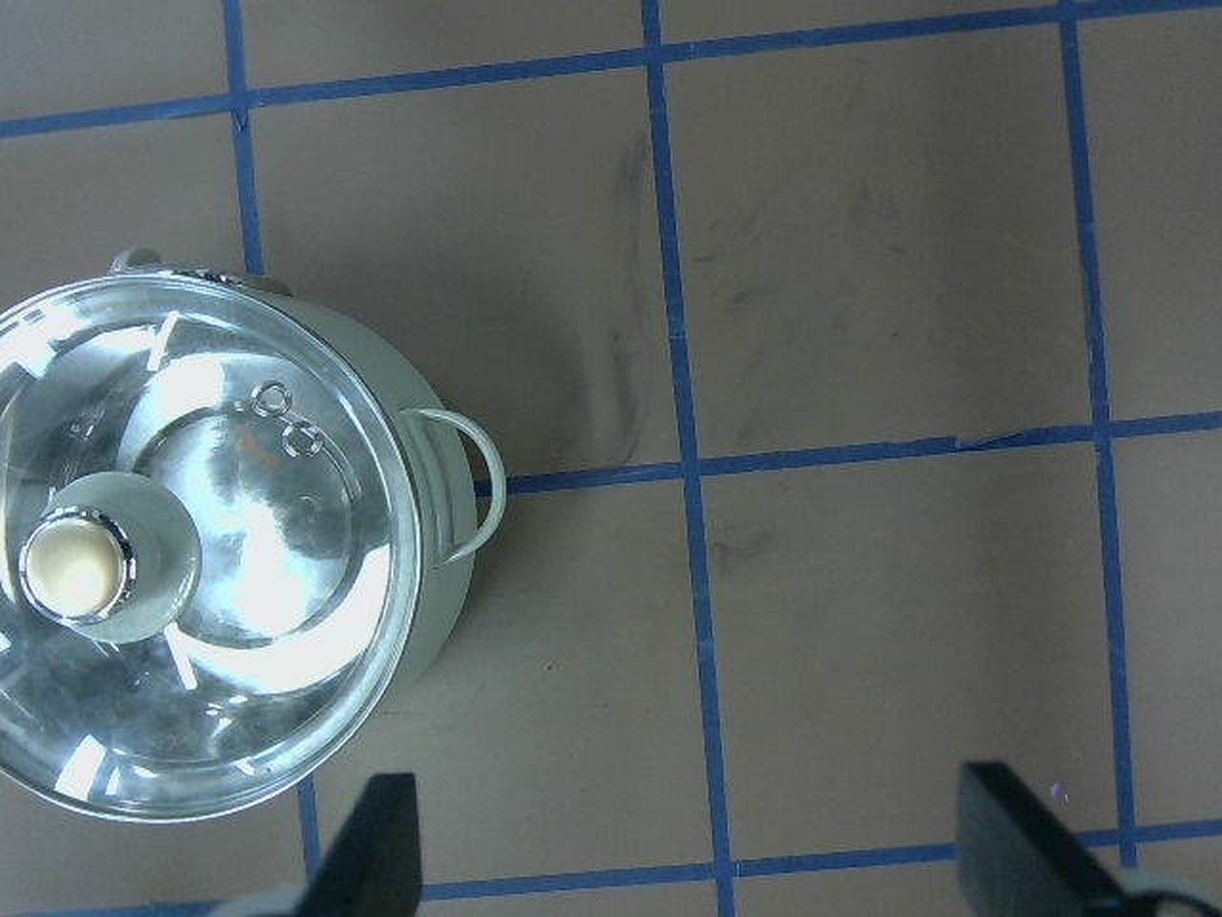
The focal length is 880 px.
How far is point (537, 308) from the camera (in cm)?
51.1
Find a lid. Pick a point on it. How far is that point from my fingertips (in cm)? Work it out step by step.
Where the fingertips would meet: pixel (682, 784), depth ≈ 16.0 cm
Lid: pixel (155, 568), depth ≈ 34.2 cm
Forward = object depth - fingertip depth = 34.2 - 16.0 = 18.2 cm
Right of the fingertips ≈ -19.2 cm
Down from the fingertips ≈ -1.5 cm
Straight-line distance = √(forward² + right² + down²) = √(18.2² + (-19.2)² + (-1.5)²) = 26.5 cm
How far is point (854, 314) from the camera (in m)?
0.507
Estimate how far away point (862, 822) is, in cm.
52.0
